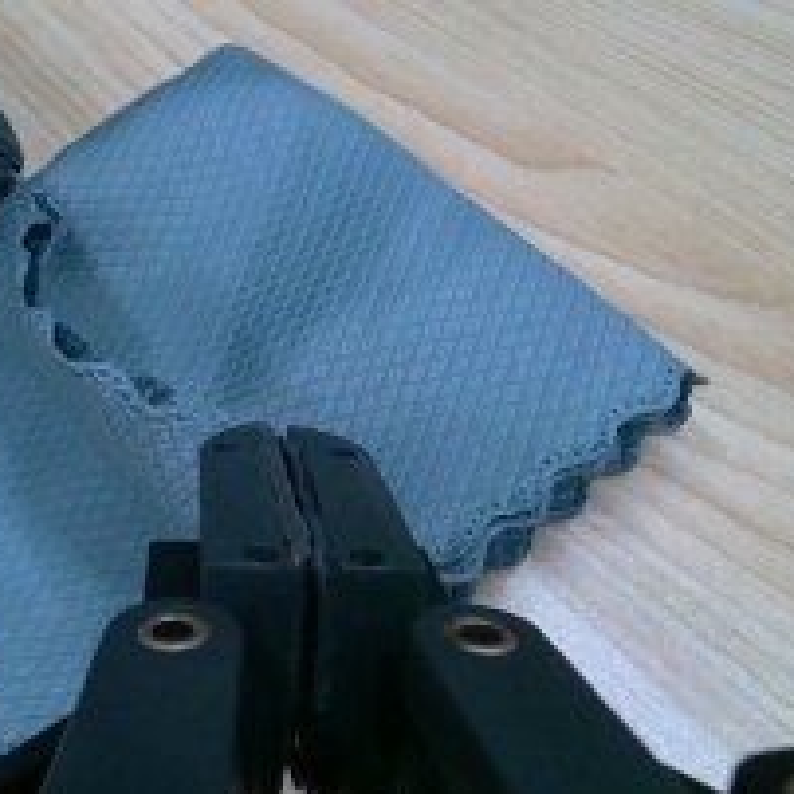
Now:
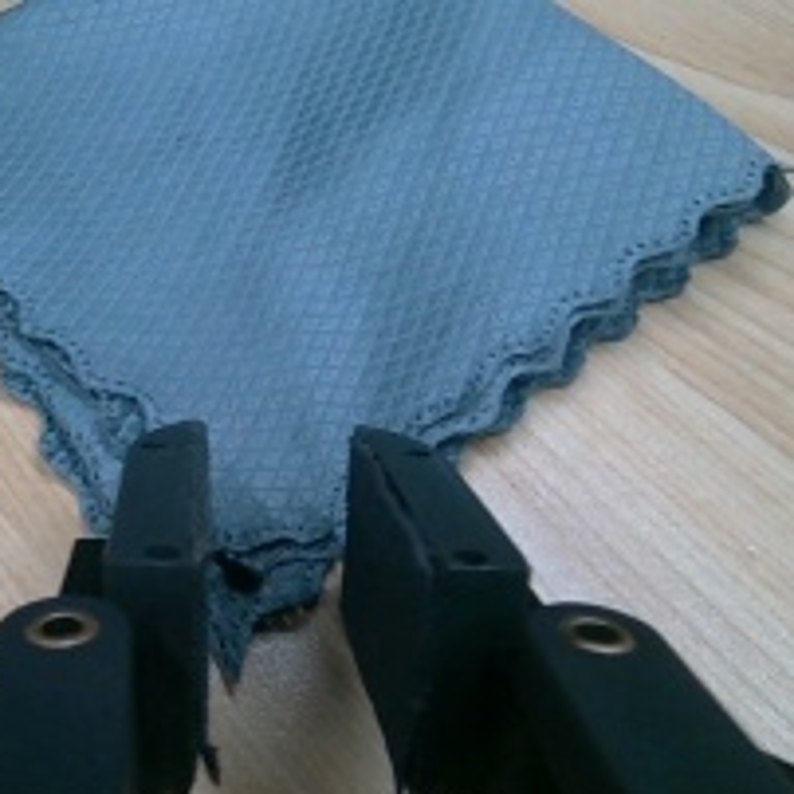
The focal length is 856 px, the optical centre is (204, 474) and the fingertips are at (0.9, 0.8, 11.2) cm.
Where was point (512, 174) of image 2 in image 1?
[437, 385]
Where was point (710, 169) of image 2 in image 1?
[629, 375]
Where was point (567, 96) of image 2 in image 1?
[492, 299]
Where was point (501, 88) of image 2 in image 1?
[427, 292]
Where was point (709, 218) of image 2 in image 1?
[625, 428]
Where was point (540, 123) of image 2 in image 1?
[464, 330]
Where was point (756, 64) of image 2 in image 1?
[675, 254]
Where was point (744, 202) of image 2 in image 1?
[660, 412]
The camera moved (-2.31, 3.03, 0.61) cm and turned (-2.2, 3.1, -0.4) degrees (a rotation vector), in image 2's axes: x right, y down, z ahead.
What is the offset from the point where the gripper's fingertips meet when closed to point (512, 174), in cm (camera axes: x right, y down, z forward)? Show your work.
Same point in image 1: (437, 385)
Lens distortion: small
Corrected for the turn = (437, 385) rotated by (2.2, -3.1, 0.4) degrees = (390, 354)
Parallax in y = 354 - 174 = 180 px
Pixels from centre = 354 - 474 = -120 px
Depth = (focal length * move down - pixels from centre * move ahead) / parallax = (856 * 3.03 - (-120) * 0.61) / 180 = (2593.68 - (-73.2)) / 180 = 2666.88 / 180 = 14.8 cm
Right of the camera = (x - centre x) * depth / focal length = (512 - 204) * 14.8 / 856 = 5.3 cm
Down from the camera = (y - centre y) * depth / focal length = (174 - 474) * 14.8 / 856 = -5.2 cm
Offset = (right, down, depth) - fingertips = (5.3, -5.2, 14.8) - (0.9, 0.8, 11.2) = (4.4, -6.0, 3.6) cm
Would closing now pinch that exact spot? no
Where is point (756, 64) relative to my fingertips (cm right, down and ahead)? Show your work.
Same point in image 1: (675, 254)
Lens distortion: small
Corrected for the turn = (675, 254) rotated by (2.2, -3.1, 0.4) degrees = (622, 228)
Parallax in y = 228 - 64 = 164 px
Pixels from centre = 228 - 474 = -246 px
Depth = (focal length * move down - pixels from centre * move ahead) / parallax = (856 * 3.03 - (-246) * 0.61) / 164 = (2593.68 - (-150.06)) / 164 = 2743.74 / 164 = 16.7 cm
Right of the camera ≈ 10.9 cm
Down from the camera ≈ -8.1 cm
Offset = (right, down, depth) - fingertips = (10.9, -8.1, 16.7) - (0.9, 0.8, 11.2) = (10.0, -8.9, 5.5) cm
Would closing now pinch that exact spot? no
